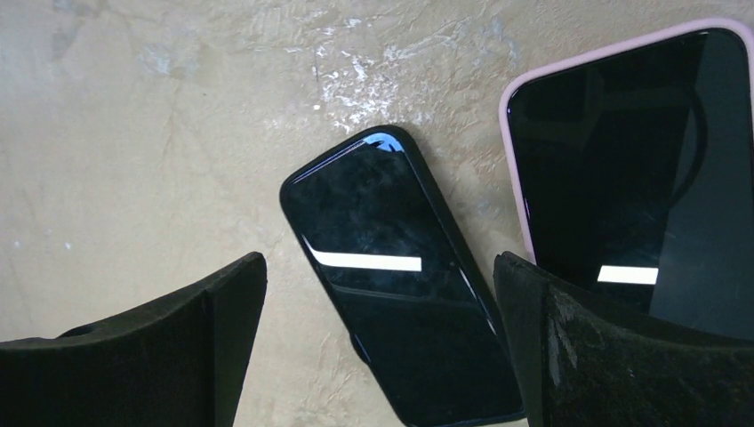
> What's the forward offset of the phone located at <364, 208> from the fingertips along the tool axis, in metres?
Something like 0.031 m.
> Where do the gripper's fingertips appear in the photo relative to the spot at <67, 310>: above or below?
In the photo, the gripper's fingertips are above the spot at <67, 310>.
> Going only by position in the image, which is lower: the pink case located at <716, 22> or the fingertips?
The fingertips are lower in the image.
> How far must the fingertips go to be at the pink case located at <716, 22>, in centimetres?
Around 13.0 cm to the pink case located at <716, 22>.
